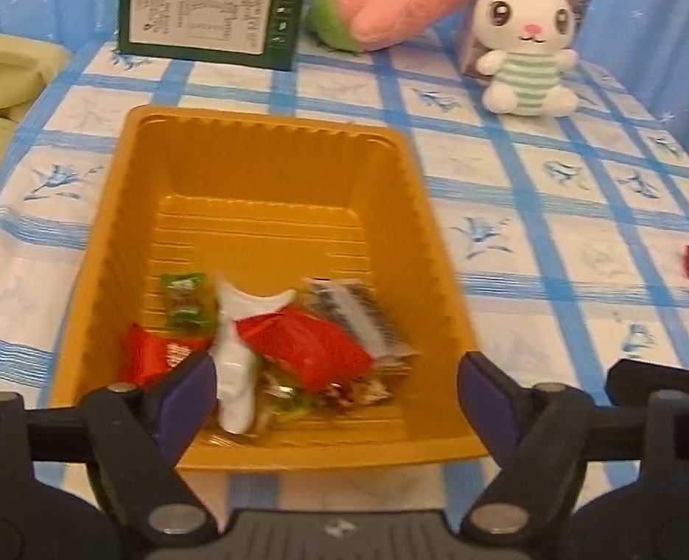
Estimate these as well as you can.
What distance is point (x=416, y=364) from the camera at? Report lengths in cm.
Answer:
32.8 cm.
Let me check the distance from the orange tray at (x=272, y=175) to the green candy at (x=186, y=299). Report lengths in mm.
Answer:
133 mm.
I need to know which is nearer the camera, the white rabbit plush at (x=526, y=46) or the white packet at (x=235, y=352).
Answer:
The white packet.
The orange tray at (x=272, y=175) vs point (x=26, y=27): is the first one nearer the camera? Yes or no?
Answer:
Yes.
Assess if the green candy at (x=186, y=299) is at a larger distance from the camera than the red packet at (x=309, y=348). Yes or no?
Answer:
Yes.
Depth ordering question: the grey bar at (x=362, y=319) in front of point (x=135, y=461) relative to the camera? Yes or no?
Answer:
No.
